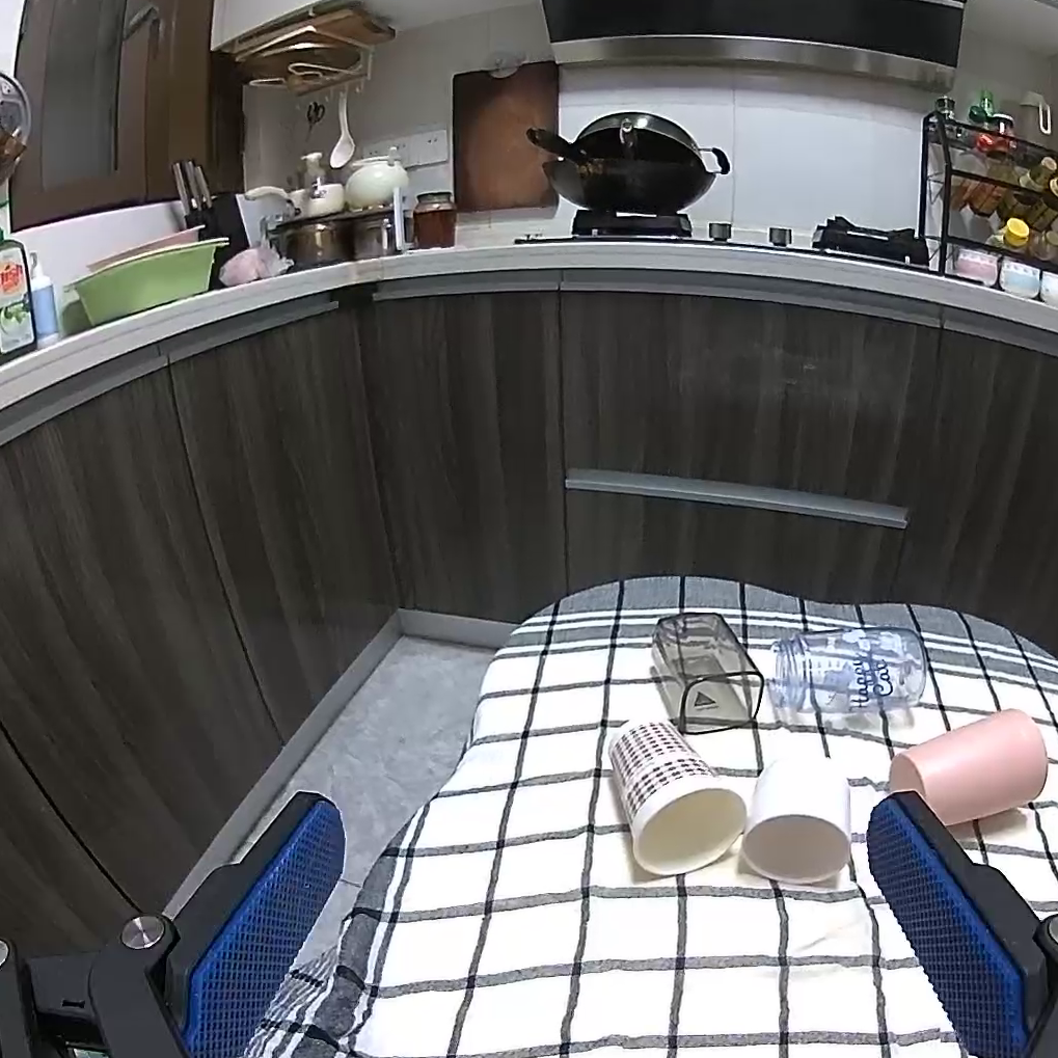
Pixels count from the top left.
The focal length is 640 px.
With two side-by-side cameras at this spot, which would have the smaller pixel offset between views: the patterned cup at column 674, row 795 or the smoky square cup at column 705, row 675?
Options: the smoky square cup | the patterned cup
the smoky square cup
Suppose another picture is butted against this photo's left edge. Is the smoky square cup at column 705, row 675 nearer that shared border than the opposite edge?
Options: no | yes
no
